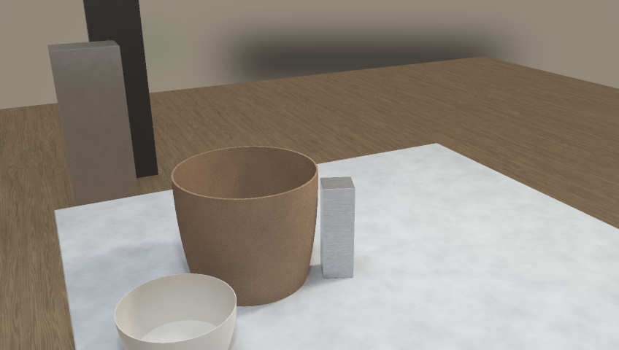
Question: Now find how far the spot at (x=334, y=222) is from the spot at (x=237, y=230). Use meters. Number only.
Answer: 0.196

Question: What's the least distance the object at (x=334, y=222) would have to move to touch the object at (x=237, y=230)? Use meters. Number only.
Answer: 0.006

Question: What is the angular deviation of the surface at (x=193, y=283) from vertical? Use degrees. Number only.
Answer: 7

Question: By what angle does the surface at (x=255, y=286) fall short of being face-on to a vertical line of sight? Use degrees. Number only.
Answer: 80

